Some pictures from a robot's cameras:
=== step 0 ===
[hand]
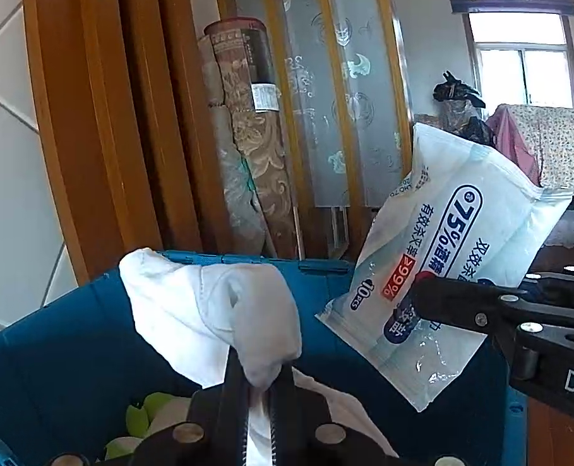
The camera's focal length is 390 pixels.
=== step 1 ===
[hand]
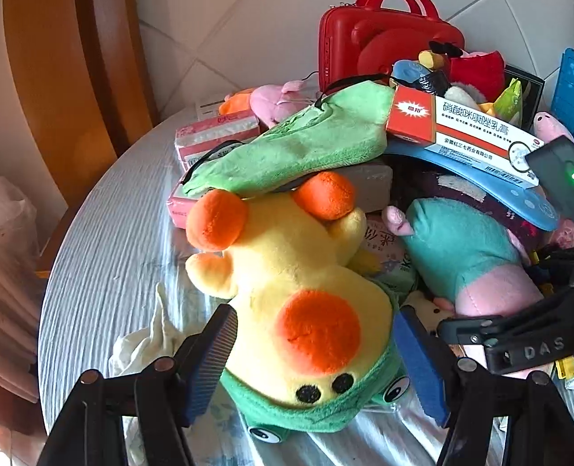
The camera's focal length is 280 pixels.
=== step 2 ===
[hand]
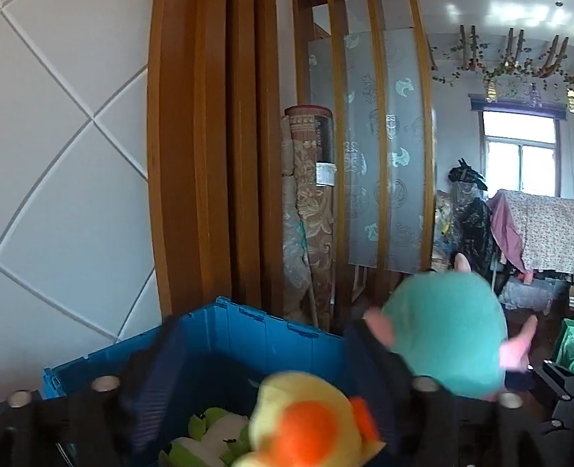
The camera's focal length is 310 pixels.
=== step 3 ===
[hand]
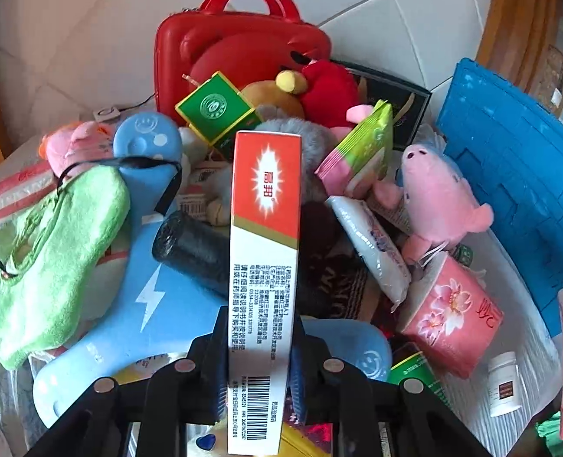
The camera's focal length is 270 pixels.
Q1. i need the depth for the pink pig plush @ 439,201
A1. The pink pig plush @ 439,201 has a depth from the camera of 0.22 m.

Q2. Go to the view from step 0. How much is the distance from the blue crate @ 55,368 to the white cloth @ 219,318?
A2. The straight-line distance between the blue crate @ 55,368 and the white cloth @ 219,318 is 0.49 m.

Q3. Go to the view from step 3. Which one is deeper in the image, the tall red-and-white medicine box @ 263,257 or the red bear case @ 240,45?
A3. Checking the red bear case @ 240,45 against the tall red-and-white medicine box @ 263,257, the farther from the camera turns out to be the red bear case.

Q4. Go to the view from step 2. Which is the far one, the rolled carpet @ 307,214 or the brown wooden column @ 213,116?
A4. Of the rolled carpet @ 307,214 and the brown wooden column @ 213,116, the one farther from the camera is the rolled carpet.

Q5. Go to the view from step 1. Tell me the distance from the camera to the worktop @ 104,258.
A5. The distance between the lens and the worktop @ 104,258 is 0.30 m.

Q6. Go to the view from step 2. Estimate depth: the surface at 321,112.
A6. The estimated depth of the surface at 321,112 from the camera is 1.21 m.

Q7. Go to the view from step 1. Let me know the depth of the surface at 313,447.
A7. The estimated depth of the surface at 313,447 from the camera is 0.16 m.

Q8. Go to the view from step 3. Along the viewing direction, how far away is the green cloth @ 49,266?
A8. From where the picture was taken, the green cloth @ 49,266 is about 0.12 m away.

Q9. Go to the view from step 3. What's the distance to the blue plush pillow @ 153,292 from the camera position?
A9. From the look of it, the blue plush pillow @ 153,292 is 0.14 m from the camera.

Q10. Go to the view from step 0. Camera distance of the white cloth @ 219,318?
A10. The white cloth @ 219,318 lies at roughly 0.11 m from the camera.

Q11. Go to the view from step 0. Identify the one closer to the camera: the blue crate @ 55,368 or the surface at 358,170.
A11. Of the surface at 358,170 and the blue crate @ 55,368, the one nearer the lens is the blue crate @ 55,368.

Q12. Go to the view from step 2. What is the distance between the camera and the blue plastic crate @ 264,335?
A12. The blue plastic crate @ 264,335 has a depth from the camera of 0.57 m.

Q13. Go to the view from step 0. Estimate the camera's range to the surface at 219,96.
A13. Seen from the camera, the surface at 219,96 lies at a depth of 1.15 m.

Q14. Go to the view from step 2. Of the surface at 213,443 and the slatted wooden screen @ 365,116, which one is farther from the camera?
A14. Of the slatted wooden screen @ 365,116 and the surface at 213,443, the one farther from the camera is the slatted wooden screen @ 365,116.

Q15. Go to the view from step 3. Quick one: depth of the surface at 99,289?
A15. The surface at 99,289 is at a depth of 0.14 m.

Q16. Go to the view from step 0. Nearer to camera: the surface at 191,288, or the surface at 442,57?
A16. Looking at the surface at 191,288 and the surface at 442,57, what sits nearer the lens is the surface at 191,288.

